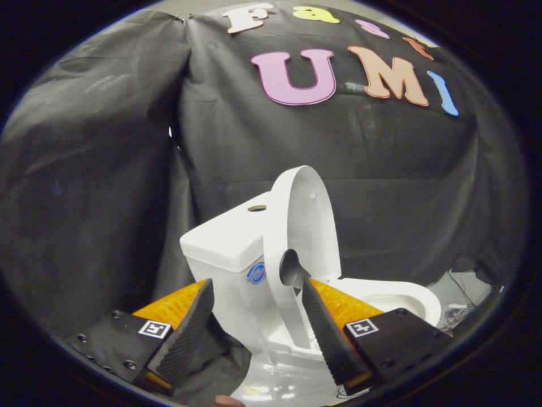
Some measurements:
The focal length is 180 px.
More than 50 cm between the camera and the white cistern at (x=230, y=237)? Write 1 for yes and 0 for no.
0
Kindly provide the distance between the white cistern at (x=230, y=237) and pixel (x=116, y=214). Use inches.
12.7 in or so.
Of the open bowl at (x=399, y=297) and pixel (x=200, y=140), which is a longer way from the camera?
Looks like pixel (x=200, y=140).
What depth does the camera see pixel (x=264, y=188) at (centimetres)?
68.6 cm.
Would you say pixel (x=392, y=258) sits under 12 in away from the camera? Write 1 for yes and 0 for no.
0
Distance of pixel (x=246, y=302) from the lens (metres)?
I'd say 0.253 m.
